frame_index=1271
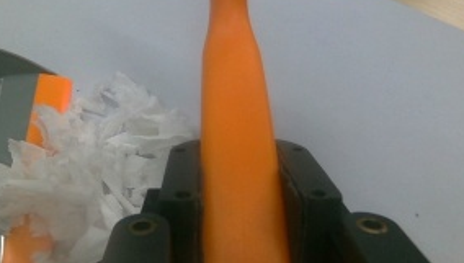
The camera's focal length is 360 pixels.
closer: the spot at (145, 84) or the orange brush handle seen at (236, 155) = orange brush handle seen at (236, 155)
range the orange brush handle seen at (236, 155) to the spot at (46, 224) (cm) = 8.5
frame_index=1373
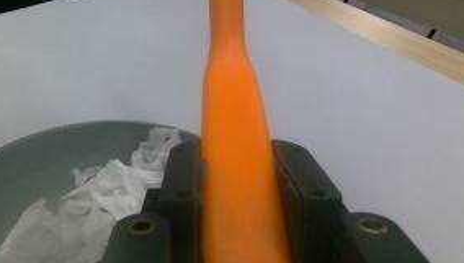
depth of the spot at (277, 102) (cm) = 28.8
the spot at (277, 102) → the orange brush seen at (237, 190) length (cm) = 19.9
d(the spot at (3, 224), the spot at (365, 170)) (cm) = 22.0
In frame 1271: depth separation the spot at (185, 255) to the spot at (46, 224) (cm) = 5.3
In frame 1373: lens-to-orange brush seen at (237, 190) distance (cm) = 9.5
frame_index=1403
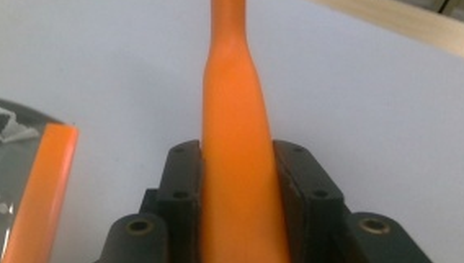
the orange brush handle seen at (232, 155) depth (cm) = 10.2
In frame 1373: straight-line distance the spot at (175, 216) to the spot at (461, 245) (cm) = 19.4
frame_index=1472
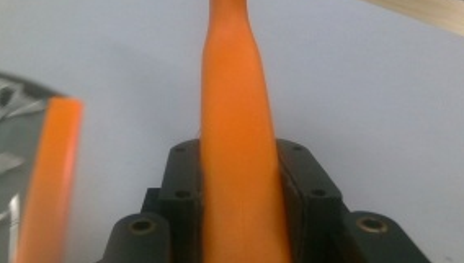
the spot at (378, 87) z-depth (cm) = 22.4
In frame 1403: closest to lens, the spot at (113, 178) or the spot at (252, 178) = spot at (252, 178)
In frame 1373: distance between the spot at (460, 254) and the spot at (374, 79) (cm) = 16.5
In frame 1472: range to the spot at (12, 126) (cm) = 17.4
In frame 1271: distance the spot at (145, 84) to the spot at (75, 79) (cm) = 4.0
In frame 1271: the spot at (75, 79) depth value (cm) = 19.8
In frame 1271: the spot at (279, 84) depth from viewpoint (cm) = 22.1
